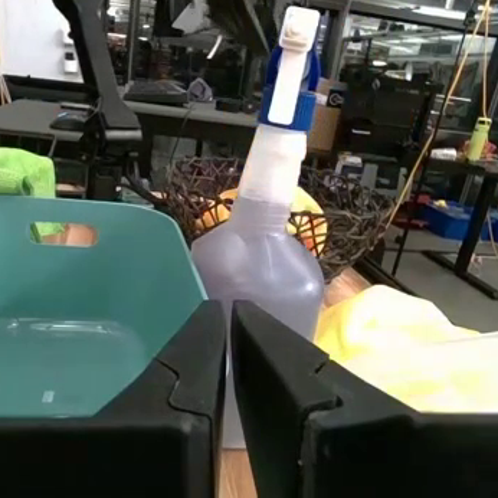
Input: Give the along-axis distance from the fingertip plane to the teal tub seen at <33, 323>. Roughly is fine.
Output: 27 centimetres along the approach axis.
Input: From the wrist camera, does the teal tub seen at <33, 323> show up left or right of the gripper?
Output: The answer is left.
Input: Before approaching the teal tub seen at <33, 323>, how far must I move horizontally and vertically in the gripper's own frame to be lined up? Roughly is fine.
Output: Go 15 centimetres to the left and 16 centimetres down.
